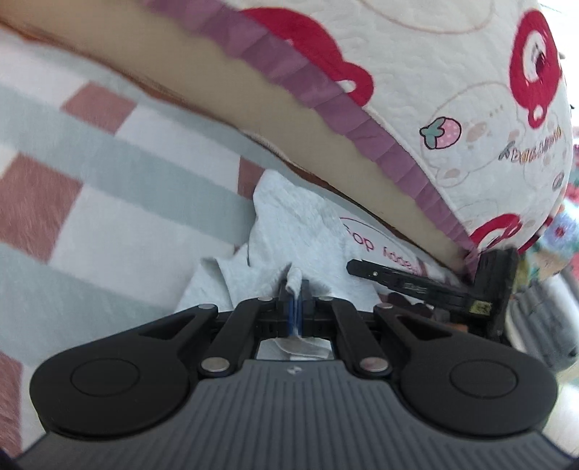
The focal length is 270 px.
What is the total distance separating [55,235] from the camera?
0.131 meters

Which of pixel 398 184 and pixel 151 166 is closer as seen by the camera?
pixel 151 166

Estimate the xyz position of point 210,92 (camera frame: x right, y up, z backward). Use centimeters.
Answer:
(-9.9, 17.2, -30.1)

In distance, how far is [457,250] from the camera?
0.659 m

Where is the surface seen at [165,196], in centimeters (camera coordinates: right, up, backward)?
(-10.6, 2.8, -21.4)

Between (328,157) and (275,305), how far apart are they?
0.327m

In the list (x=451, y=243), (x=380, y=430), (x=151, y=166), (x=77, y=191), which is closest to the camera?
(x=380, y=430)

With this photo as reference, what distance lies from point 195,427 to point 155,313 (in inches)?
5.37

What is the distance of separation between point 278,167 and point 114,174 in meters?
0.220

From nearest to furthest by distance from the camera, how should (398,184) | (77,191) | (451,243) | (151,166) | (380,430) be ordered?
(380,430) → (77,191) → (151,166) → (398,184) → (451,243)

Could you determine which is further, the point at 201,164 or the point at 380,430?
the point at 201,164

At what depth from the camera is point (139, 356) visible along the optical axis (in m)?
0.059

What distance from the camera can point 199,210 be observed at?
233 millimetres

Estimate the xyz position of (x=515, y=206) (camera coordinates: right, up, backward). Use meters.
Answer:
(0.596, 0.060, -0.534)

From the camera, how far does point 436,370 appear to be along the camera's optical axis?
0.055 meters

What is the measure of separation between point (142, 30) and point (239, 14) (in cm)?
11.7

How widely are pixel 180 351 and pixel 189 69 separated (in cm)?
32.0

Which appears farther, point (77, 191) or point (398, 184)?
point (398, 184)

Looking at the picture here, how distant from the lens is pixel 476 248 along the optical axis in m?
0.625

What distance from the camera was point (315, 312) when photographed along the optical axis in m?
0.107

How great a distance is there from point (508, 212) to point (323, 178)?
1.761 feet

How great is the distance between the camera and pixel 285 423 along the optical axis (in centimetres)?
4.4

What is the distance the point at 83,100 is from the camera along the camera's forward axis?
0.632 ft
